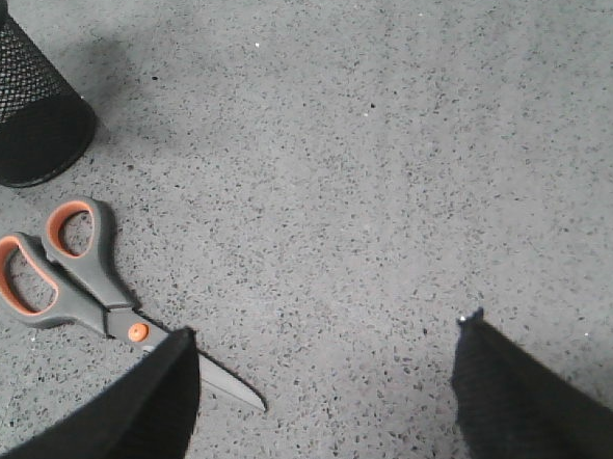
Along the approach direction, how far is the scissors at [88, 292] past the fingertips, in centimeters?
16.3 centimeters
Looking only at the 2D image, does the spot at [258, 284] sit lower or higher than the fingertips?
higher
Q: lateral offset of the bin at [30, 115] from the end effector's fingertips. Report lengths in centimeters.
left by 18.7 centimeters
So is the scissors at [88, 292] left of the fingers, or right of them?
left
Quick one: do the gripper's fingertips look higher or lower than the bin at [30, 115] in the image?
lower
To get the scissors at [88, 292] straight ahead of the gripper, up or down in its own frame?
down
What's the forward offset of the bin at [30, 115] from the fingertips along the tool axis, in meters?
0.233 meters
